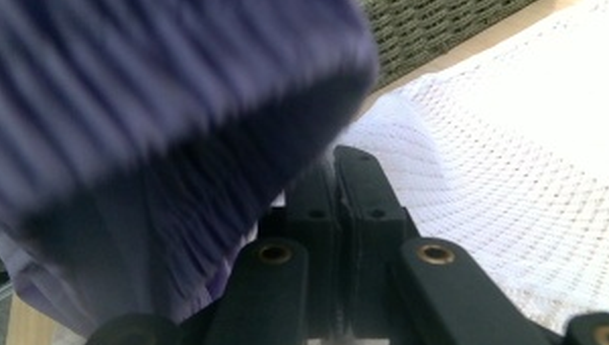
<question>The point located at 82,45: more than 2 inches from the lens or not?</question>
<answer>yep</answer>
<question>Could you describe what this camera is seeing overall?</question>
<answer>A black gripper reaches in from the bottom of the view, with ribbed purple-blue fabric very close on the left. On the right lies a white textured cloth, partly washed out by bright light. A dark greenish woven surface shows at the top.</answer>
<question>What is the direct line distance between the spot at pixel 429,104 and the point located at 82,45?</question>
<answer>About 11.6 inches, straight-line.</answer>
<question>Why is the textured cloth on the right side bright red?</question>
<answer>It isn't red; it's white.</answer>
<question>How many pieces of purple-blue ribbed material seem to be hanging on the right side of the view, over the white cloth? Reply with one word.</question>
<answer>Zero</answer>
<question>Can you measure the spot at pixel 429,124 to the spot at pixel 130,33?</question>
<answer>approx 10.7 inches</answer>
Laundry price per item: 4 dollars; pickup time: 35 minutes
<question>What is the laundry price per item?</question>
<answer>4 dollars</answer>
